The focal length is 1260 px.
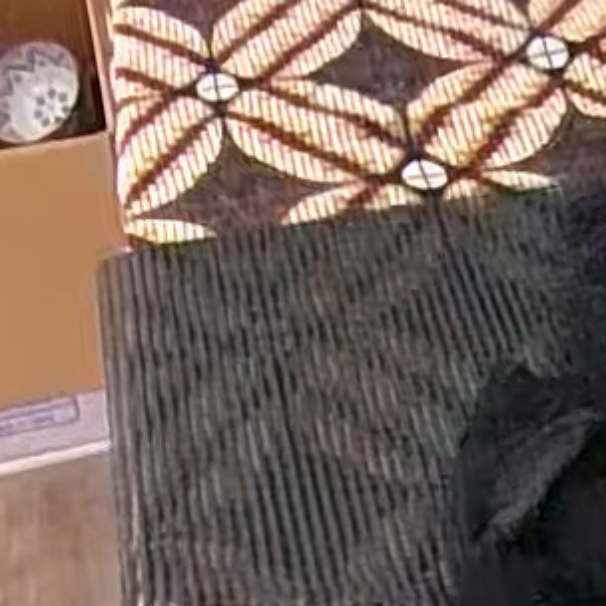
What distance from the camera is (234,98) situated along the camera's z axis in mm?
764

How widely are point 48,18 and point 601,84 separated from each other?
661 millimetres

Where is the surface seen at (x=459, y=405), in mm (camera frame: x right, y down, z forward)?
(75, 49, 605)

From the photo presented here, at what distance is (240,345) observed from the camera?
64.7 centimetres

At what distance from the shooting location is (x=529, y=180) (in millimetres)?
711

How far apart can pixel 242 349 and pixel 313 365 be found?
0.039 metres

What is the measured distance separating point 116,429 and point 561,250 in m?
0.250

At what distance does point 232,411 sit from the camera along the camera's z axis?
62.4cm

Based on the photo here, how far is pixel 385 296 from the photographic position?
0.655 metres

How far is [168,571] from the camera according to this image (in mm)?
555

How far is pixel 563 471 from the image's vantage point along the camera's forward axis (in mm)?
531

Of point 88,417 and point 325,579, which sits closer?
point 325,579

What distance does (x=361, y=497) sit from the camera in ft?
1.917

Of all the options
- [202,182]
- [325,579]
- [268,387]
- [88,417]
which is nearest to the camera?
[325,579]

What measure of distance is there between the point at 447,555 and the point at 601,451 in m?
0.078

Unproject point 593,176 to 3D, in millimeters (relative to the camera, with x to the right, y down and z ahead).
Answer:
(163, -71, 705)

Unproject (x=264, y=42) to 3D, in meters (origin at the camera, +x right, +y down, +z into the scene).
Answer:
(-0.025, -0.167, 0.811)

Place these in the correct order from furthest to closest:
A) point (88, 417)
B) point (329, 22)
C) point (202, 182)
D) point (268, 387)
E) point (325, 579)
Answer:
point (88, 417)
point (329, 22)
point (202, 182)
point (268, 387)
point (325, 579)

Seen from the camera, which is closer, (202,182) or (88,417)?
(202,182)

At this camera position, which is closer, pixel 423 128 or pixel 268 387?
pixel 268 387

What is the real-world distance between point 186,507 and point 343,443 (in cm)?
8.1

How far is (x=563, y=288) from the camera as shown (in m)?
0.647

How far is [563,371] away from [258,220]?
0.198 meters
